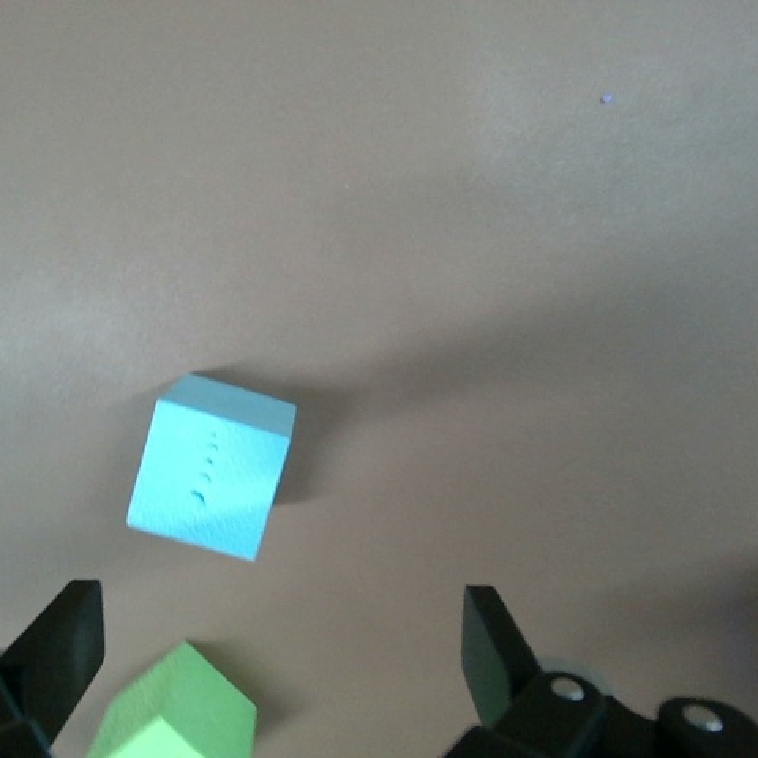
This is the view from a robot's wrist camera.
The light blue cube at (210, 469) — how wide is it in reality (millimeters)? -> Roughly 60 millimeters.
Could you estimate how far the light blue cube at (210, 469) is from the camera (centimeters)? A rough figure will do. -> It's about 26 centimeters away.
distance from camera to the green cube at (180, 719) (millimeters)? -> I'd say 300 millimeters.
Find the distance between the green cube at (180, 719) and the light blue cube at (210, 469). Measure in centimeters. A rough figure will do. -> That's roughly 14 centimeters.
